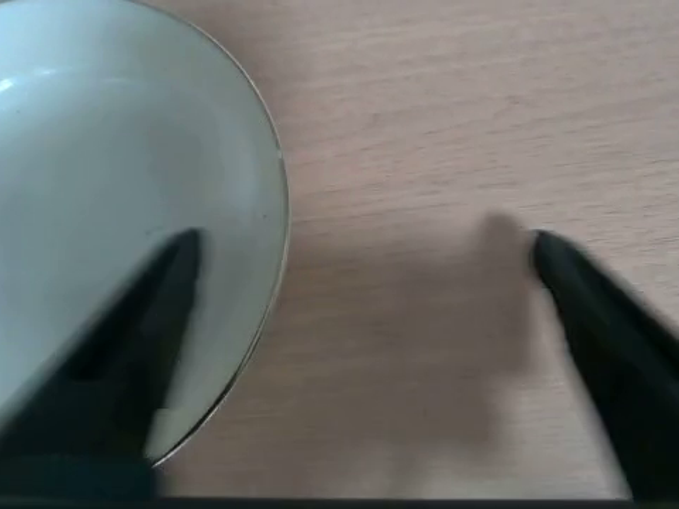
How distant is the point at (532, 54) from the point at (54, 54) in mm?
167 mm.
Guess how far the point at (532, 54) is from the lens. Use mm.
168 mm.
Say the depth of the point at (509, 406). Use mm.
133 mm.
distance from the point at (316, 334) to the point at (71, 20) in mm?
130 mm.
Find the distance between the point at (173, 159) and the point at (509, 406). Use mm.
134 mm.
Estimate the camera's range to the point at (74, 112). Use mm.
159 mm.
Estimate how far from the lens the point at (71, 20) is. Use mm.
150 mm.
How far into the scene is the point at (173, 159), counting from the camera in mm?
159 mm.
